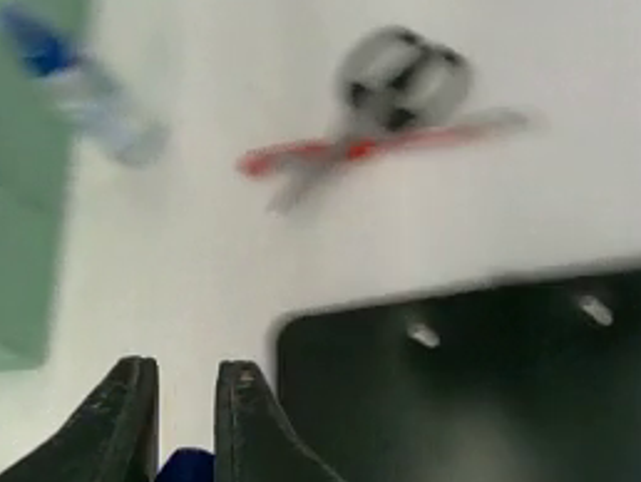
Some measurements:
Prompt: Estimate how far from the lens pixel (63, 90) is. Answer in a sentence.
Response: The depth is 48.9 cm.

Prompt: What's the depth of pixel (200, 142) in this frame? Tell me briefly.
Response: Roughly 53.7 cm from the viewpoint.

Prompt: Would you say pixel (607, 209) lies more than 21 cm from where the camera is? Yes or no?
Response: yes

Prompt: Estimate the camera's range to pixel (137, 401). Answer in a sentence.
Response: Pixel (137, 401) sits about 12.2 cm away.

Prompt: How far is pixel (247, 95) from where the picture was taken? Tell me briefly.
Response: 54.1 cm, roughly.

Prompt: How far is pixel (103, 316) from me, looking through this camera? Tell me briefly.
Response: About 50.6 cm.

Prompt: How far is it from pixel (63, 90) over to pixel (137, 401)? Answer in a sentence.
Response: It comes to 39.4 cm.

